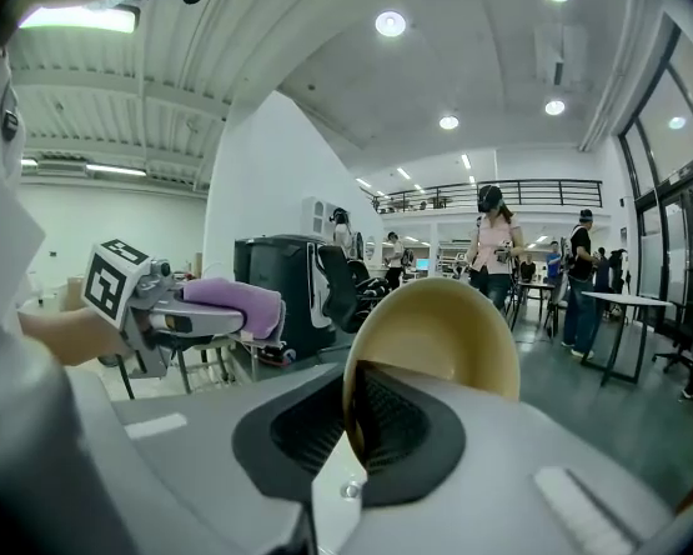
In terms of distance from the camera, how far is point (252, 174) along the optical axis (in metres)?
2.36

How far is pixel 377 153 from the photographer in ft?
22.37

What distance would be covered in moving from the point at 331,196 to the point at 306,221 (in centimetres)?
86.0

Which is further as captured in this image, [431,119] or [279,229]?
[431,119]

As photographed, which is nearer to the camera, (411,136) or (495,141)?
(495,141)

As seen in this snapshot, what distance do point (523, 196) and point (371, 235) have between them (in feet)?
16.05

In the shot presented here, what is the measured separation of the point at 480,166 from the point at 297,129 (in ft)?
23.88

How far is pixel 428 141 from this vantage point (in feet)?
18.09

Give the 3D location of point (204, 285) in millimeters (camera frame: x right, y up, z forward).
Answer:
(-165, -11, 192)

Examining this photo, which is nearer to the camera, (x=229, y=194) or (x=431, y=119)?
(x=229, y=194)

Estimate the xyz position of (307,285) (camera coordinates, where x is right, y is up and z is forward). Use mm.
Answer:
(-335, -71, 1623)

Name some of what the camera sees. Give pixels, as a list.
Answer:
- bowl (442,331)

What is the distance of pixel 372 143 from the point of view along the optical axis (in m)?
6.32

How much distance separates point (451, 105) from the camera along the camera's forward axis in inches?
149.90

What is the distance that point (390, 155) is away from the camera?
6.79 m

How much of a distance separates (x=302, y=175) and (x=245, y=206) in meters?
1.20

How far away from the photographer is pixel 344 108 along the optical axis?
185.38 inches

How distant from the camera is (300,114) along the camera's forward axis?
9.126 feet
